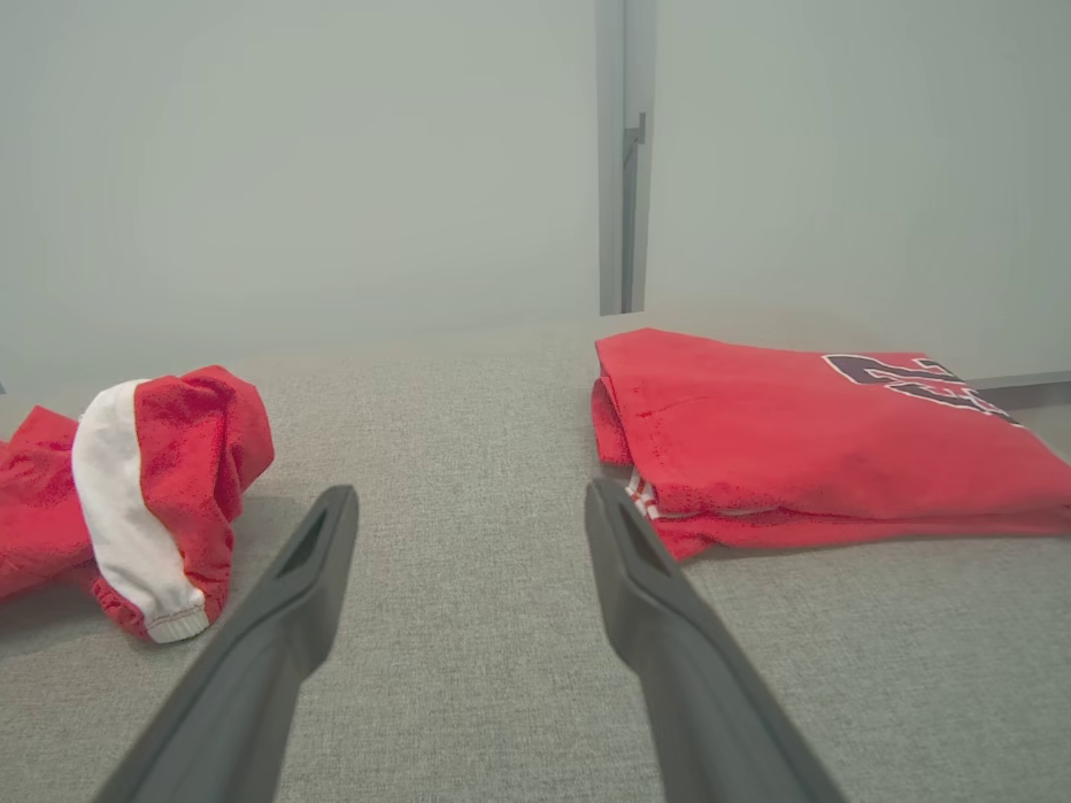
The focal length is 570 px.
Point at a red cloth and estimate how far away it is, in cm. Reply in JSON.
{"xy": [793, 447], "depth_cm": 25.3}
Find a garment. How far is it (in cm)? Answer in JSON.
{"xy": [93, 504], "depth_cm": 22.2}
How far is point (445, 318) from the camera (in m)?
0.839
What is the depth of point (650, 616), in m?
0.078
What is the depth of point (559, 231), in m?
0.773
